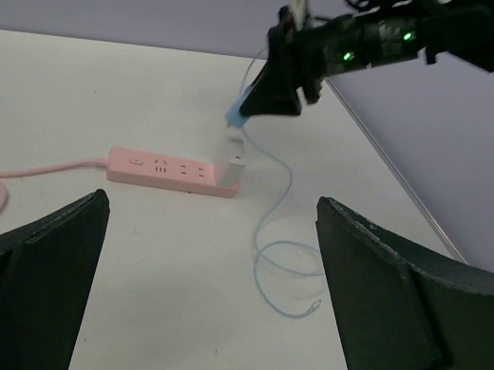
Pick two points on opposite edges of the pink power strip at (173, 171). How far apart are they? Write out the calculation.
Real size ≈ 4.8 cm
Opposite edges: (171, 189), (176, 158)
Apparent size = √((176 - 171)² + (189 - 158)²) = 31 px
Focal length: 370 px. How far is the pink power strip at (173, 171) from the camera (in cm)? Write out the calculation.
Depth = focal length × real size / apparent size = 370 × 4.8 / 31 = 57.3 cm
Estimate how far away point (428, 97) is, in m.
0.84
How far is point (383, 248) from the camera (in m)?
0.09
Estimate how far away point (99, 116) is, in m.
0.60
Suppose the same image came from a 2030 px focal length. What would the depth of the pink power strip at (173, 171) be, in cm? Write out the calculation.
Depth = focal length × real size / apparent size = 2030 × 4.8 / 31 = 314.3 cm
